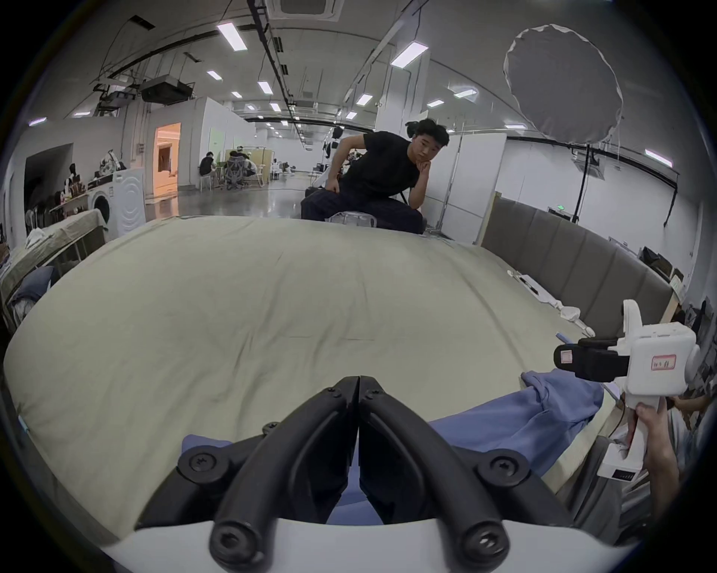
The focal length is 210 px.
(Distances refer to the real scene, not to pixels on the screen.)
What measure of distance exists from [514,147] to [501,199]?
6.923 m

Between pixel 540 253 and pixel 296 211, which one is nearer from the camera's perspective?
pixel 540 253

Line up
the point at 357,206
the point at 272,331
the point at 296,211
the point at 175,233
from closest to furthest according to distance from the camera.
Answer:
the point at 272,331 < the point at 175,233 < the point at 357,206 < the point at 296,211

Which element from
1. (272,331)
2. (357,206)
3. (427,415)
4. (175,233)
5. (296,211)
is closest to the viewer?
(427,415)

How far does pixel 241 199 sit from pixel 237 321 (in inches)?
182.36

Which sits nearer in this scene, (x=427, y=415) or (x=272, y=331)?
(x=427, y=415)

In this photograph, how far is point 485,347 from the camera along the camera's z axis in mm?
362

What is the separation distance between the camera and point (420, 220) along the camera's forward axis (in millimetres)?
1350

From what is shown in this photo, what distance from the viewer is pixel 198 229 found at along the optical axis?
2.212 feet

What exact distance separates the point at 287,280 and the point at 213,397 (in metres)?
0.304

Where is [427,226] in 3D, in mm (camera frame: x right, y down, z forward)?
(1293, -1138, 3740)

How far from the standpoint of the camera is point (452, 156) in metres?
2.917

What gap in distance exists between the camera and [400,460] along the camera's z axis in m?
0.057

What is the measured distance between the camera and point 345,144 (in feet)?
3.642

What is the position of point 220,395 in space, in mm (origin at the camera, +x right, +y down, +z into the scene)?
(-164, 129, 196)

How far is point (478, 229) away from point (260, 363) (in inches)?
118.55

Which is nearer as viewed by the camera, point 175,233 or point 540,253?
point 175,233

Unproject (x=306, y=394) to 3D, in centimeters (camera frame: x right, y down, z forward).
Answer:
(-6.3, 13.0, 23.1)

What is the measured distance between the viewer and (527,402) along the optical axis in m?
0.225

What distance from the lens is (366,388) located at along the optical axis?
9.2 centimetres

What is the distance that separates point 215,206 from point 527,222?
449.5 cm

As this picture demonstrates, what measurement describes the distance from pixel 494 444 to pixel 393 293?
37.1 centimetres

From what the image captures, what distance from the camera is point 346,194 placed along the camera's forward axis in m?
1.298
